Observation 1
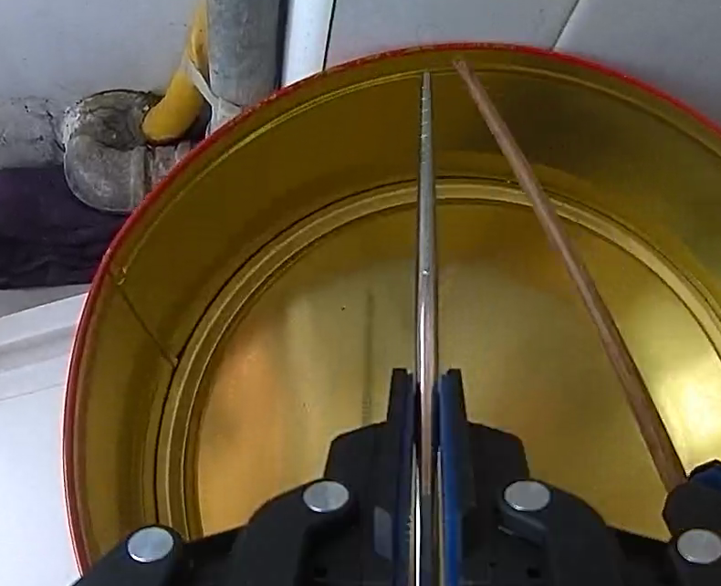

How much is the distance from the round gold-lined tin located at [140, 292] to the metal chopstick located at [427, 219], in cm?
8.4 cm
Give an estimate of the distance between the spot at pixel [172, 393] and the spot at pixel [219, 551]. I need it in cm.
12.4 cm
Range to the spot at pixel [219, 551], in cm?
7.8 cm
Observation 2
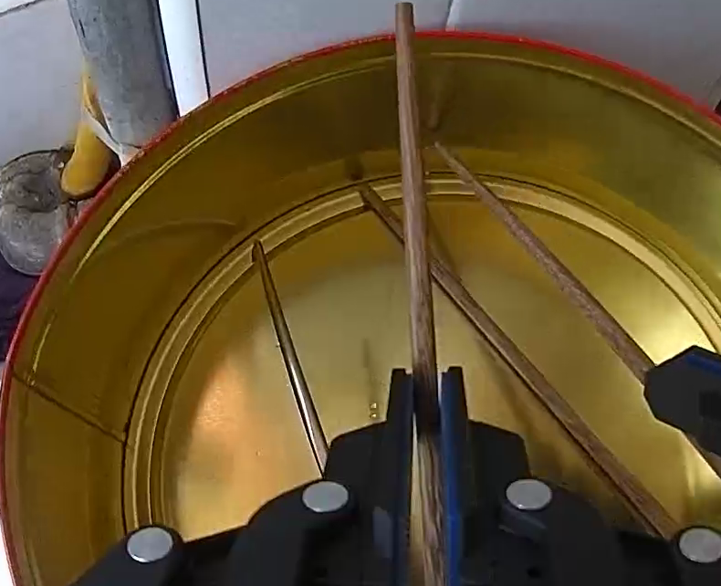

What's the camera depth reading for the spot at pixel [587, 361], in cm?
21.1 cm
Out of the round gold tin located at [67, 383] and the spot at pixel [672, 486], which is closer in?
the round gold tin located at [67, 383]
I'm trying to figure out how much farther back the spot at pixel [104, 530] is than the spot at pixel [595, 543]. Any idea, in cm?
8.6 cm
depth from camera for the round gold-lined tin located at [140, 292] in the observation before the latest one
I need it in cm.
15.2 cm
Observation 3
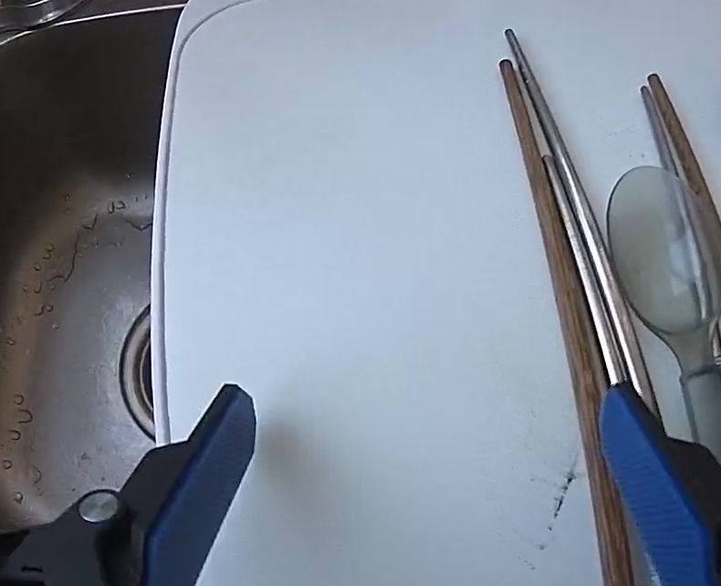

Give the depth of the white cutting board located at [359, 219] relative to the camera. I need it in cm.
15.6 cm
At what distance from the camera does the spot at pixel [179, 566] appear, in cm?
7.9 cm
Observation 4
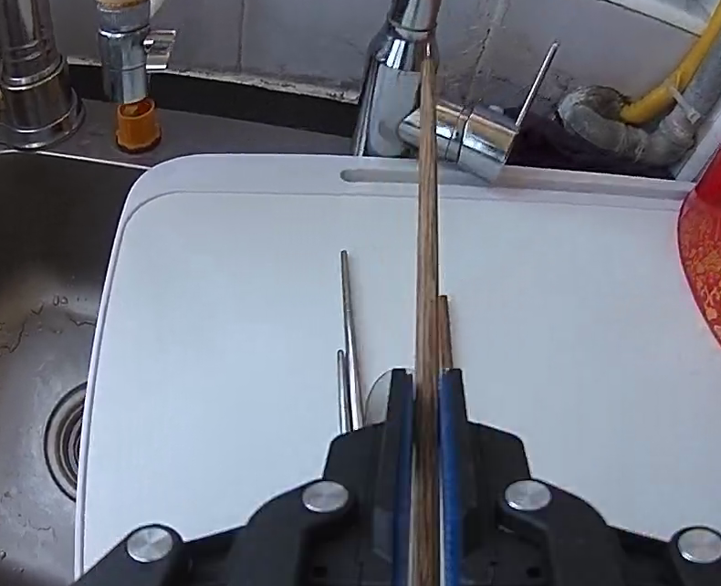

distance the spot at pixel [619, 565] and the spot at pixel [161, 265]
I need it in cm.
26.3 cm
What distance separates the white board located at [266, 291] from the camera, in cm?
27.9 cm
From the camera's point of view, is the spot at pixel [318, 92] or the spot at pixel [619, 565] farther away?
the spot at pixel [318, 92]
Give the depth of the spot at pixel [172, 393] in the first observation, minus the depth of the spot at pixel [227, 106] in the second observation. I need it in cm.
3.4 cm
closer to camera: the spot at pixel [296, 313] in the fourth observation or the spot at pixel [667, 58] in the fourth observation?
the spot at pixel [296, 313] in the fourth observation
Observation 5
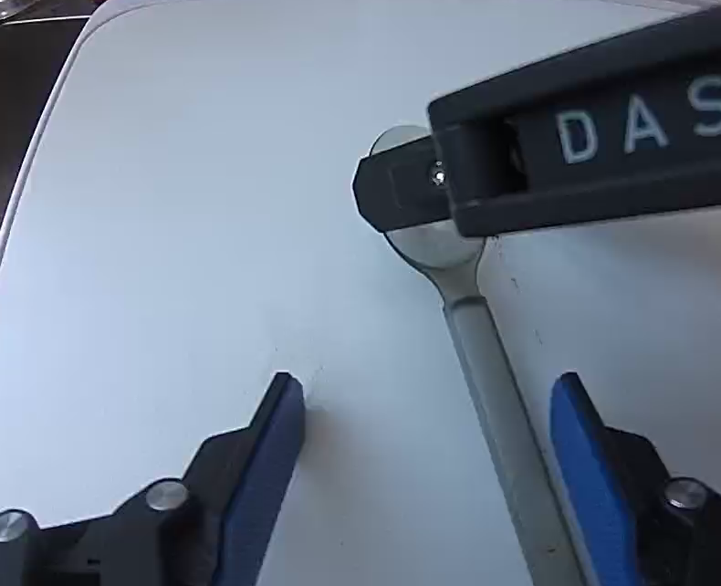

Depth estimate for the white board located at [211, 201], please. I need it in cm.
16.5 cm
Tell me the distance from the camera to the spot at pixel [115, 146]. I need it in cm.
17.7 cm
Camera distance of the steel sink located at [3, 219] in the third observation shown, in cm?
34.6 cm
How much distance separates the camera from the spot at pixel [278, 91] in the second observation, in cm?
16.8 cm
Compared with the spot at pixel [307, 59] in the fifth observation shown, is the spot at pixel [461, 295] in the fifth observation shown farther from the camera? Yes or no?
no
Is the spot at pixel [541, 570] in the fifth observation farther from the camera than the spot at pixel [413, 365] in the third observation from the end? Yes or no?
no
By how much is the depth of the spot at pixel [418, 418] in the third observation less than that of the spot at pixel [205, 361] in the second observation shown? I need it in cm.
7.6 cm
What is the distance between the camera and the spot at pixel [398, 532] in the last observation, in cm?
11.7 cm
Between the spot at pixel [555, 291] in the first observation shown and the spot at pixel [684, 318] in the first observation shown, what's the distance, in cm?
6.8 cm
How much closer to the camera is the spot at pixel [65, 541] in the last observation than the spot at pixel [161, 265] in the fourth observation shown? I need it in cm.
20.3 cm
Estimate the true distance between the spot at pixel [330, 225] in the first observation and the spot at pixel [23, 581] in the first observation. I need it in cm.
19.3 cm
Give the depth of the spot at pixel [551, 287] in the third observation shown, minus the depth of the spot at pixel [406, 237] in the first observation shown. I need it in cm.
-9.6 cm
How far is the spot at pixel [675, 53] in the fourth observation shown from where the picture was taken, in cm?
39.0 cm
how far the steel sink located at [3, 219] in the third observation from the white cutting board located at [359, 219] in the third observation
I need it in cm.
32.5 cm
